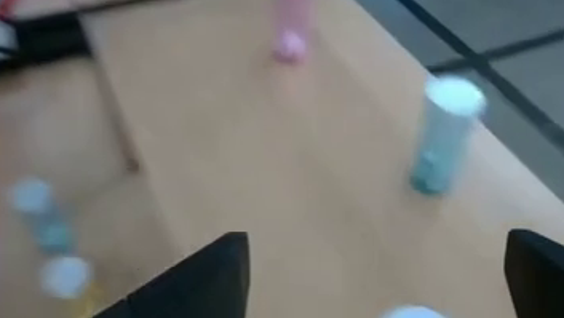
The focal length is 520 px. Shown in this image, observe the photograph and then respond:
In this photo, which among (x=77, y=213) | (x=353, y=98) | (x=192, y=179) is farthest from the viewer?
(x=77, y=213)

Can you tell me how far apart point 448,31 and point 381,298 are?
85.74 inches

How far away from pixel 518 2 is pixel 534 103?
0.77 m

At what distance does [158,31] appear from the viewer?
1.263 feet

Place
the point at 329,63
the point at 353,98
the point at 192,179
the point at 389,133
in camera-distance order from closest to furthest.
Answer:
the point at 192,179 < the point at 389,133 < the point at 353,98 < the point at 329,63

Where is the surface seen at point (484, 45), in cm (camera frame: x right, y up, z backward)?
(85.9, 48.1, -212.3)

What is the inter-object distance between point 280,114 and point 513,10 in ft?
7.76

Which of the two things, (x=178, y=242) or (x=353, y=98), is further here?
(x=353, y=98)

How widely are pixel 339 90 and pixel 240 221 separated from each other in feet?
0.39

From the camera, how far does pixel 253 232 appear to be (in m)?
0.26

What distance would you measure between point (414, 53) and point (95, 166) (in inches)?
71.05

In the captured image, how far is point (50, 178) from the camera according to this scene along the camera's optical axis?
1.593 feet

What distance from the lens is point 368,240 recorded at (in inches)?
10.04

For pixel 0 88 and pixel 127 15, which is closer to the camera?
pixel 127 15

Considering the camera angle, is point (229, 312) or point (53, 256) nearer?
point (229, 312)

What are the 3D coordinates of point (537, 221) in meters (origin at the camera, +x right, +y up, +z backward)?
(0.135, -0.033, -0.259)

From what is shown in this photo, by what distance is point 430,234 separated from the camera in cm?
25.6

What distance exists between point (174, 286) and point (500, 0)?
8.676 feet

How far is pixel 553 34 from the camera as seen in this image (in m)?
2.17

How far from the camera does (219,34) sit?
0.38 meters

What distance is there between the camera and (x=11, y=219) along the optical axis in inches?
17.87

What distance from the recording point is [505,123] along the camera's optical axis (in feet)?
5.85

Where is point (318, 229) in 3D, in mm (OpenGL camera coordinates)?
(19, -35, -261)
